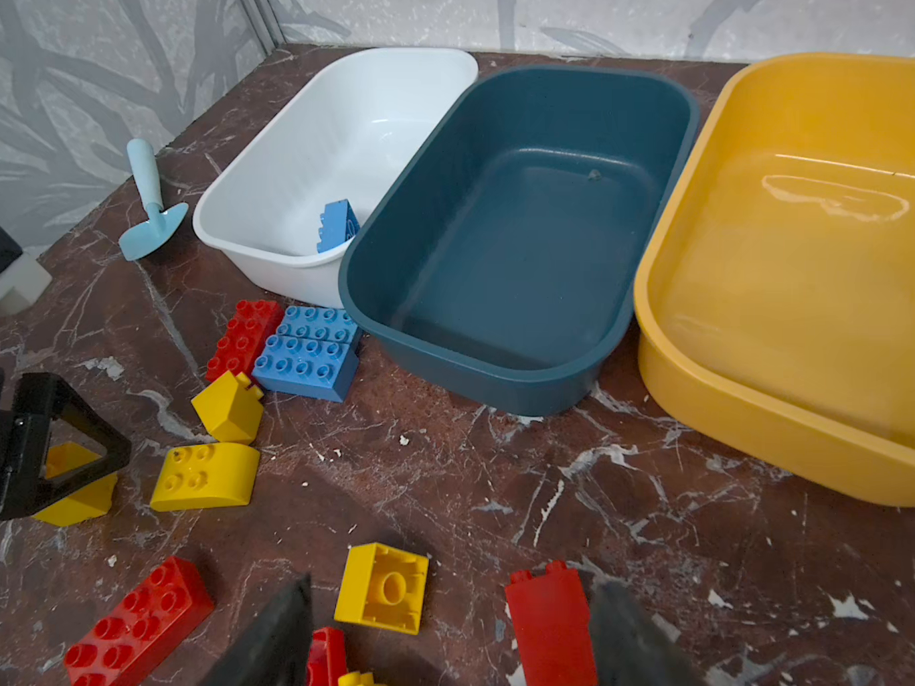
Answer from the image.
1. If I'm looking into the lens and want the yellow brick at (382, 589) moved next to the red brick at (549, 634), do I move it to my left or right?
Left
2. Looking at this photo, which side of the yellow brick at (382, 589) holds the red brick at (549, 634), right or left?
Right
